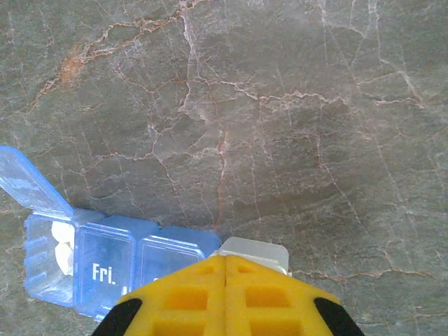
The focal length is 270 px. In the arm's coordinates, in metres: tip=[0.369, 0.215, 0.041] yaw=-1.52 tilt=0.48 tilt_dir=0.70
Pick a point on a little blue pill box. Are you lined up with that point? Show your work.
Little blue pill box: at (105, 262)
Going straight down, the gripper lands at: (239, 253)
Error right in the picture ≈ -0.054 m
Error up in the picture ≈ -0.007 m
Picture right, in the arm's axes = (cos(yaw), sin(yaw)) = (cos(-1.52), sin(-1.52)) = (0.051, -0.999)
Picture up, in the arm's axes = (-sin(yaw), cos(yaw)) = (0.999, 0.051)
Move = error right × picture right + error up × picture up = -0.054 × (0.051, -0.999) + (-0.007) × (0.999, 0.051) = (-0.010, 0.054) m
New position = tip + move = (0.369, 0.215) + (-0.010, 0.054) = (0.359, 0.269) m
Distance to move = √((-0.010)² + 0.054²) = 0.055 m
Lined up (within 0.02 m)? 0.055 ≥ 0.02, so no
